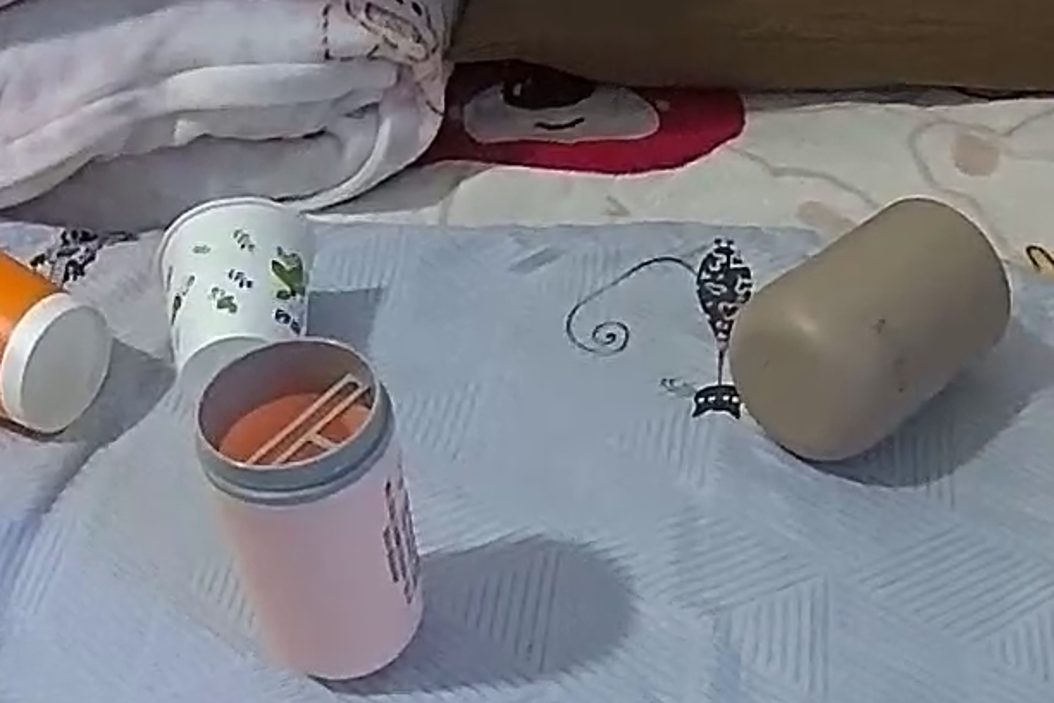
For reaching the white leaf-print cup near (231, 255), does the pink cup near (298, 450) go up or down in the picture? Up.
Is the pink cup near (298, 450) narrow enough for fingers limited to a 1.4 in opening? (Y/N) N.
